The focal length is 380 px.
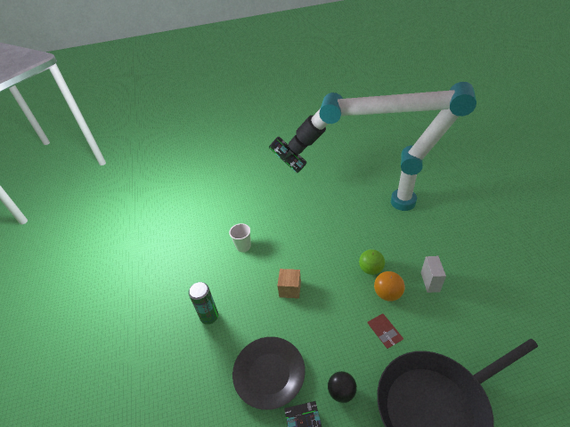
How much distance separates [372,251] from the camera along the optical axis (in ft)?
3.622

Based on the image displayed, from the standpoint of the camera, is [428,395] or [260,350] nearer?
[428,395]

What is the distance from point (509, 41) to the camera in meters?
2.191

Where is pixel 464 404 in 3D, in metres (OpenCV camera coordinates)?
(0.405, 0.431, 0.858)

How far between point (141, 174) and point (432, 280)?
1167 millimetres

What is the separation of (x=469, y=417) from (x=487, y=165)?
3.100ft

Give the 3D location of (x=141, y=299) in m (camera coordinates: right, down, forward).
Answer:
(-0.426, 0.254, 1.124)

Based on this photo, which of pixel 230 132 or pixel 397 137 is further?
pixel 230 132

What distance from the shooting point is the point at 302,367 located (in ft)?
3.043

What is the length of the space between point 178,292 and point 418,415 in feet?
2.333

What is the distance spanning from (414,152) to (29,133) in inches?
70.27

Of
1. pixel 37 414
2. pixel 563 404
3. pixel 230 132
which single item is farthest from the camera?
pixel 230 132

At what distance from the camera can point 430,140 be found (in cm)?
110.4

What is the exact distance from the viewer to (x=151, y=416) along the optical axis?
35.06 inches

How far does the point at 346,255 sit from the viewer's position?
1183 mm

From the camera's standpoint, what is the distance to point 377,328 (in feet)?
3.295

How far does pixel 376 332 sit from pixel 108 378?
697mm

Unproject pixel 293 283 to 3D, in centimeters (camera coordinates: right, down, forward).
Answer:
(2.3, 19.4, 105.5)

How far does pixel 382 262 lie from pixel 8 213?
1.379 m

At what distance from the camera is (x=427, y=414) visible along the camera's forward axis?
2.781 ft

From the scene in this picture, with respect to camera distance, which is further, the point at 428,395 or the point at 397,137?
the point at 397,137

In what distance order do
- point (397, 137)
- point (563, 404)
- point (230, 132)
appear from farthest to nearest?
point (230, 132) > point (397, 137) > point (563, 404)

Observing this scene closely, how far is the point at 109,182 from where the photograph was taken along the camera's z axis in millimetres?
1529
